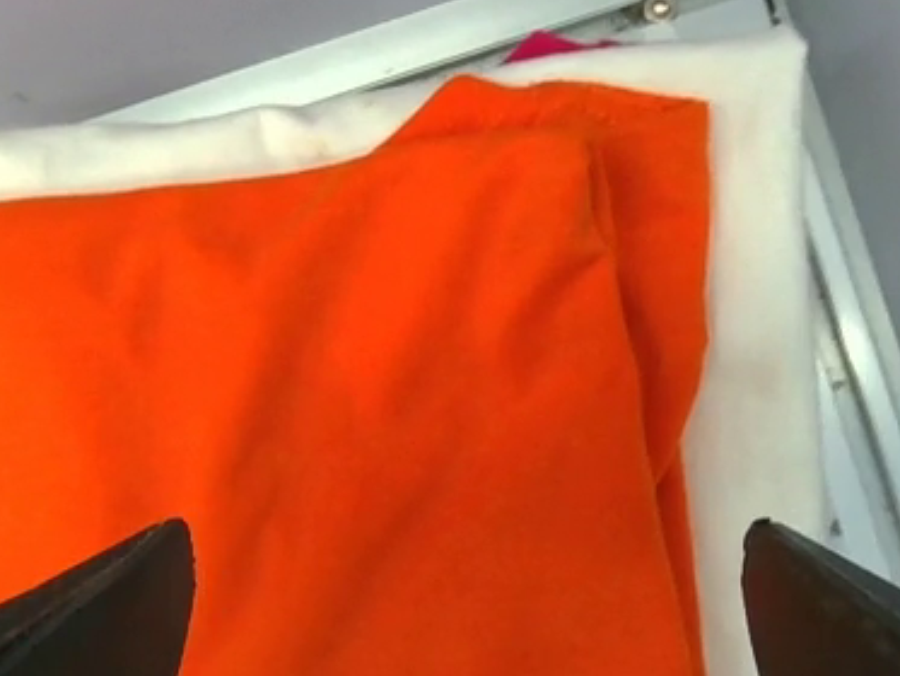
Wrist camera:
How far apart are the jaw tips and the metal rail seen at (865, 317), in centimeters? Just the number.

23.4

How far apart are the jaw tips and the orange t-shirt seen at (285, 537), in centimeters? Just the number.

11.1

